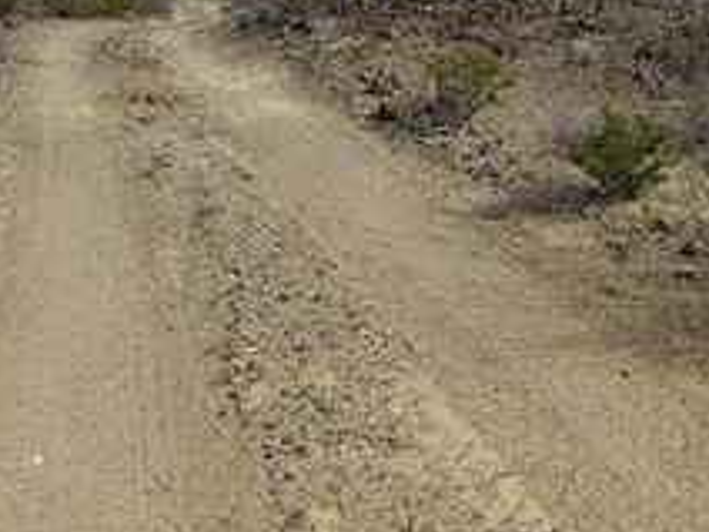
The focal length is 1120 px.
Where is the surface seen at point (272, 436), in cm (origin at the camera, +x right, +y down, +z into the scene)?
(-24, 63, 438)

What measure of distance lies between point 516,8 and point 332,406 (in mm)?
13960

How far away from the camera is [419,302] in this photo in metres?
5.82

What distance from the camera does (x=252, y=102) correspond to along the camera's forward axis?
40.9 ft

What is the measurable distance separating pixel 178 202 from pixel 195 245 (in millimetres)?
1141

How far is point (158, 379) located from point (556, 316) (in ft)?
6.06

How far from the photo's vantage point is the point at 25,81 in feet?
45.9

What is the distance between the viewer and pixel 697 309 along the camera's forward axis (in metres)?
5.30

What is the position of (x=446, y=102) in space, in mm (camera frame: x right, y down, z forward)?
(954, -1549, 10519)

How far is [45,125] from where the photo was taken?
438 inches

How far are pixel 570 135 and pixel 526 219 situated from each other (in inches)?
84.5

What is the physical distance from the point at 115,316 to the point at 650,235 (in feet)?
10.0

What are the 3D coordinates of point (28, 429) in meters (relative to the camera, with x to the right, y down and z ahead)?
(-1.14, 0.60, 4.64)

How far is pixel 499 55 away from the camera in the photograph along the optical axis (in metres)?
14.5

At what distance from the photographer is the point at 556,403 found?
4466 mm

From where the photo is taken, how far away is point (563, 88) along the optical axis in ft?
40.7

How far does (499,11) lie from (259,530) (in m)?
14.6

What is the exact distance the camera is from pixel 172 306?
593cm
